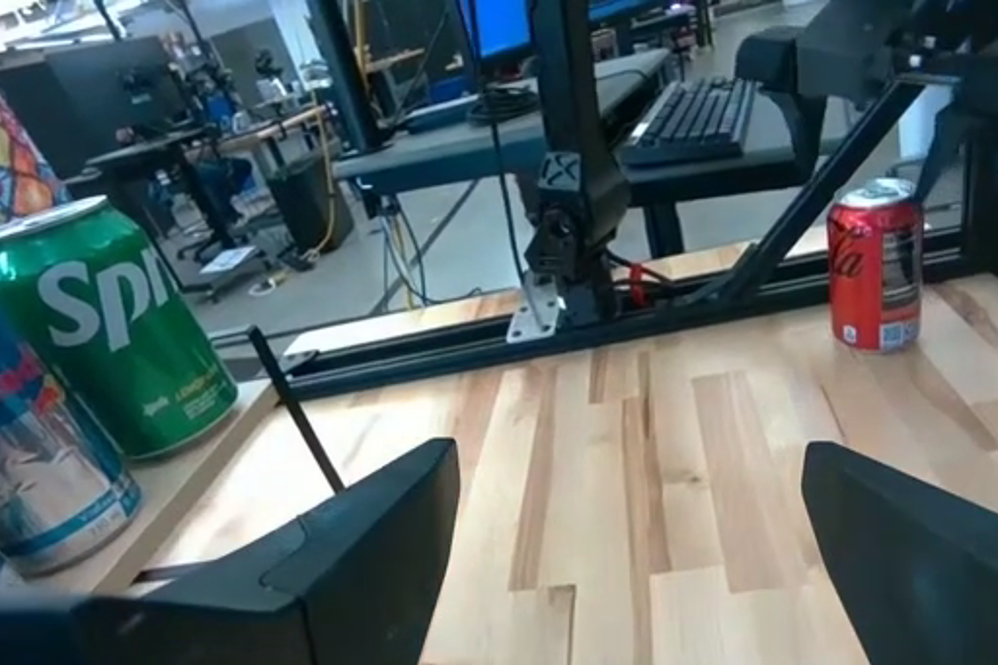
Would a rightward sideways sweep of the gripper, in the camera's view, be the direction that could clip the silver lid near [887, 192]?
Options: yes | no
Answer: yes
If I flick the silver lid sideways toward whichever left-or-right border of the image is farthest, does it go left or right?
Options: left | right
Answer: left
